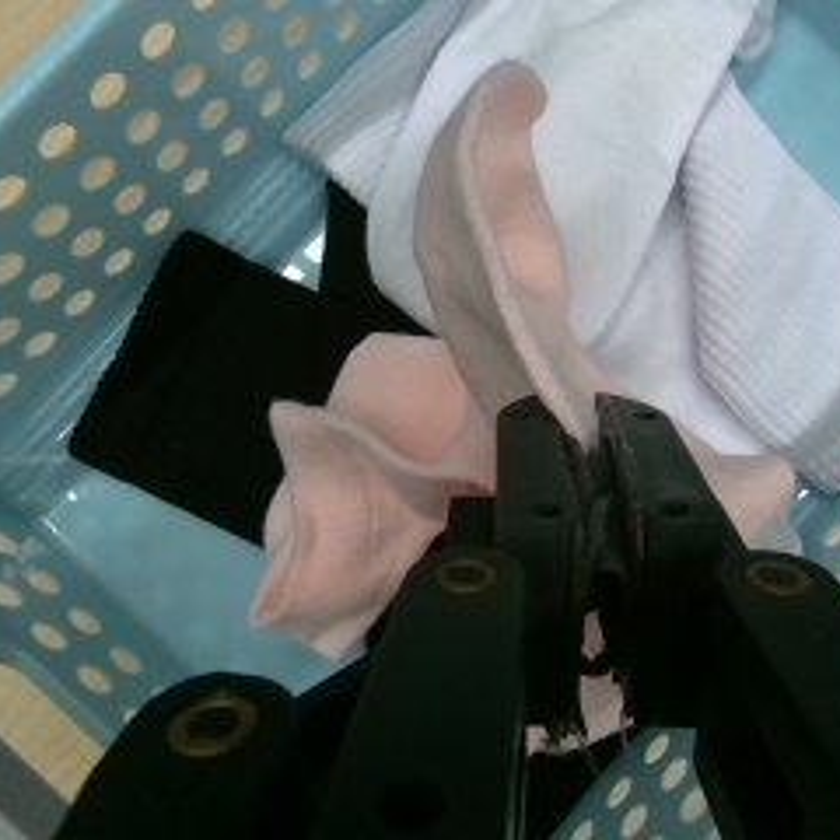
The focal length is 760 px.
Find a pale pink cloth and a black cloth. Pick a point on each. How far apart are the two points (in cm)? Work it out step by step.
Pale pink cloth: at (390, 449), depth: about 18.2 cm
Black cloth: at (239, 341), depth: about 21.4 cm
Offset across the image: about 5.6 cm
Depth offset = 21.4 - 18.2 = 3.2 cm
Straight-line distance = sqrt(offset across the image^2 + depth offset^2) = sqrt(5.6^2 + 3.2^2) = 6.4 cm
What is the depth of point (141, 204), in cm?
19.3
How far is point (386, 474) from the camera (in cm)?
18.2
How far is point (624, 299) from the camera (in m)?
0.21
